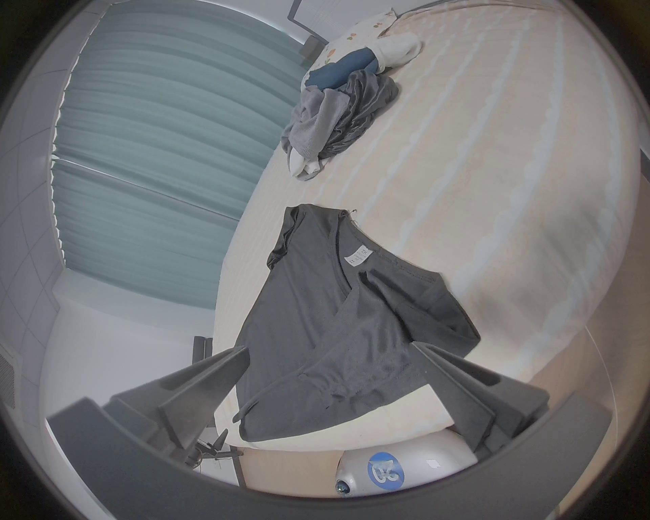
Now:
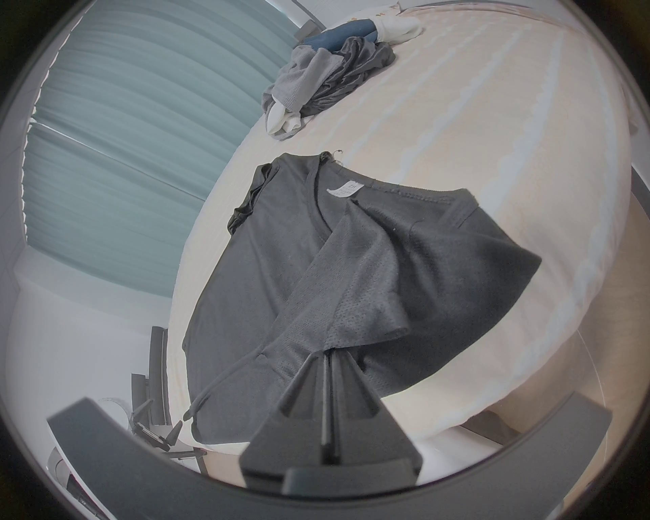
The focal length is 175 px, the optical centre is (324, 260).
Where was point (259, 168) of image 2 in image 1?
[288, 210]
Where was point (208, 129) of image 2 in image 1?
[233, 154]
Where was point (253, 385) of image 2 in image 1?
[296, 394]
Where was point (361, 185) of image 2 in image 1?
[370, 251]
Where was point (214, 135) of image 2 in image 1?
[239, 159]
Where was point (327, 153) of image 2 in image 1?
[344, 212]
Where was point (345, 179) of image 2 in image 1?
[359, 243]
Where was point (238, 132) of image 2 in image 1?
[262, 155]
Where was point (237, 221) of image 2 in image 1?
[274, 260]
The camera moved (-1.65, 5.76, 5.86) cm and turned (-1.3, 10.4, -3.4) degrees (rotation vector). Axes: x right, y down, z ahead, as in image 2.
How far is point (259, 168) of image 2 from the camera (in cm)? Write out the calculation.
Same point in image 1: (288, 210)
Lens distortion: too large to triangulate
Estimated depth ≈ 33.7 cm
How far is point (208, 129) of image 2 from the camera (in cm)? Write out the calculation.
Same point in image 1: (233, 154)
Lens distortion: too large to triangulate
Estimated depth ≈ 103.4 cm
